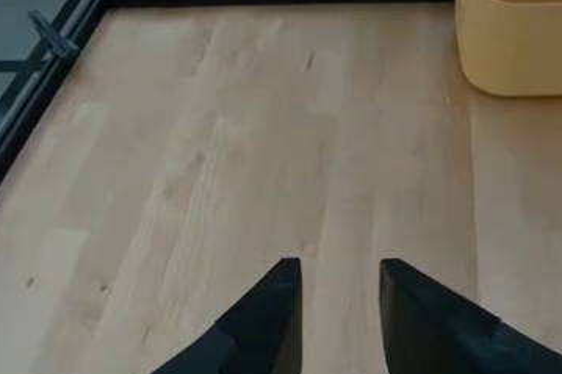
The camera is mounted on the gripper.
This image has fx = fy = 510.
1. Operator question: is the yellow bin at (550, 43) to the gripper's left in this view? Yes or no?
no
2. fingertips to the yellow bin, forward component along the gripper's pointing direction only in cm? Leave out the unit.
36.5
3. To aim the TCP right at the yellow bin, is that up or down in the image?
up
